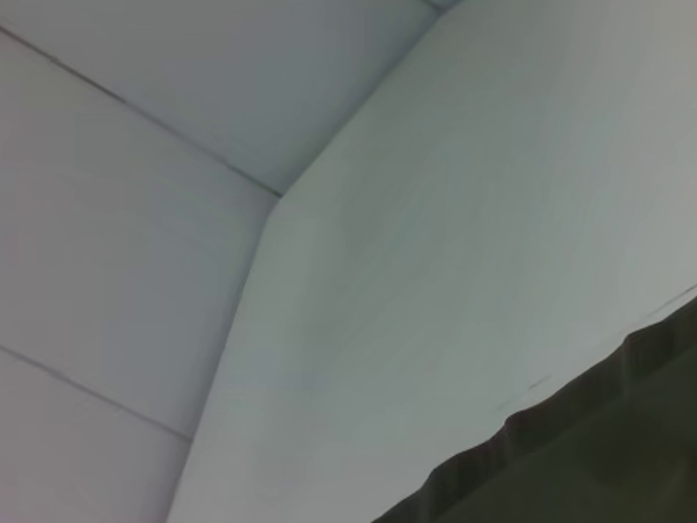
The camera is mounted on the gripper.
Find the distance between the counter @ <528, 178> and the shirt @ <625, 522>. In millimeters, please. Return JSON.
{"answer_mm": 303}
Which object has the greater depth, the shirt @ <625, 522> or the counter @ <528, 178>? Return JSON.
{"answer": "counter"}
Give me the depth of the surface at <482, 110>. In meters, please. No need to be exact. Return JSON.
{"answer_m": 0.81}
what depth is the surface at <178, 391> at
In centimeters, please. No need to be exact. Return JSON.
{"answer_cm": 112}
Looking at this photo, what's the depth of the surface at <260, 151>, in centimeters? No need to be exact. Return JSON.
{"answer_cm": 127}
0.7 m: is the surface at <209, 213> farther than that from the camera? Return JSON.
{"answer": true}
